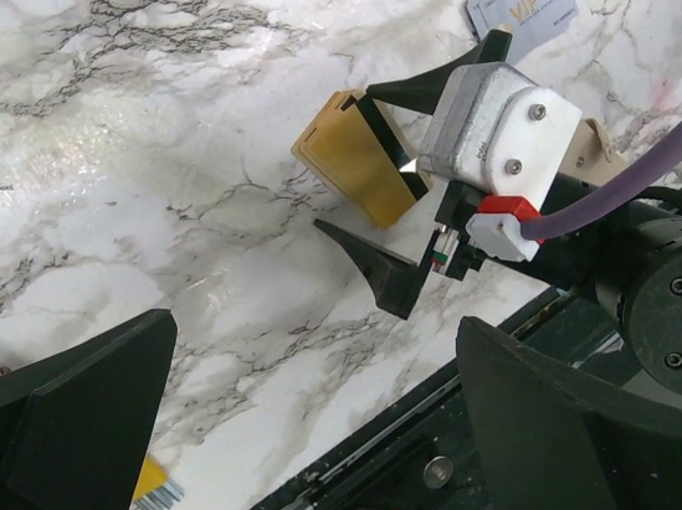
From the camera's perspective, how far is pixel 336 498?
15.27 inches

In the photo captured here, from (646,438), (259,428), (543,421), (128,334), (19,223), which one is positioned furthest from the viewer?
(259,428)

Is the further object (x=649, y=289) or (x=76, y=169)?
(x=76, y=169)

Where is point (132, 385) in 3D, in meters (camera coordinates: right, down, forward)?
(-0.052, 0.032, 0.118)

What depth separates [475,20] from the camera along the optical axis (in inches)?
14.19

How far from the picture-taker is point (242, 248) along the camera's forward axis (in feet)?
1.062

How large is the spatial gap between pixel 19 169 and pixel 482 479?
0.437 metres

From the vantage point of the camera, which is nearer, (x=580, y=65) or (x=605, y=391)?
(x=605, y=391)

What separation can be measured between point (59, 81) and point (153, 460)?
0.802 ft

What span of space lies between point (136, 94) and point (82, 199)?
0.226 feet

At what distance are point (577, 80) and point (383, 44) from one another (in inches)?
7.31

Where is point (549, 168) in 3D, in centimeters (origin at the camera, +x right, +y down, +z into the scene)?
(7.4, -3.1, 17.5)

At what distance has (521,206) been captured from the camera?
16.0 cm

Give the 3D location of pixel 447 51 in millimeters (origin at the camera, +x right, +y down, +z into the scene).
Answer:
(78, -149, 361)

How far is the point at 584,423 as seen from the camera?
0.074 metres

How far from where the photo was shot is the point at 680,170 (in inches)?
19.17

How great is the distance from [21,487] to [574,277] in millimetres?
238

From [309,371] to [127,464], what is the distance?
24.8 centimetres

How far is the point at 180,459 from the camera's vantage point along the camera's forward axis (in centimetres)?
32.9

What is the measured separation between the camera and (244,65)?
306 millimetres

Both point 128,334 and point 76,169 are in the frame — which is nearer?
point 128,334

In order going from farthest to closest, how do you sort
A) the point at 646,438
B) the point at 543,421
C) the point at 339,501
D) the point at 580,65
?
the point at 580,65 > the point at 339,501 > the point at 543,421 > the point at 646,438

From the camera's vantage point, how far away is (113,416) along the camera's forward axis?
10.8cm
